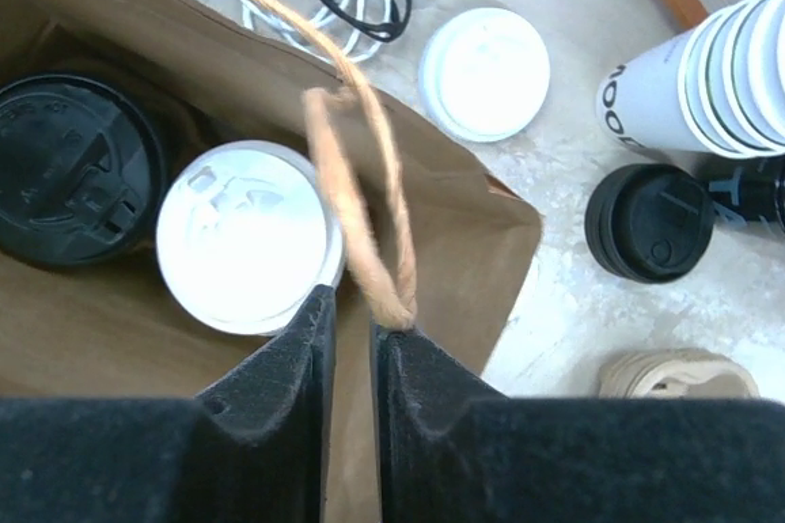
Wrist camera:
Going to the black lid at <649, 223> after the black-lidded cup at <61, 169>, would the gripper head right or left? Right
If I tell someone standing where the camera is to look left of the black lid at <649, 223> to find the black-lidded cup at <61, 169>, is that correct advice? Yes
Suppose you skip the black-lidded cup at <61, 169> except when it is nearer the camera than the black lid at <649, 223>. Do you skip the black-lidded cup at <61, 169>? No
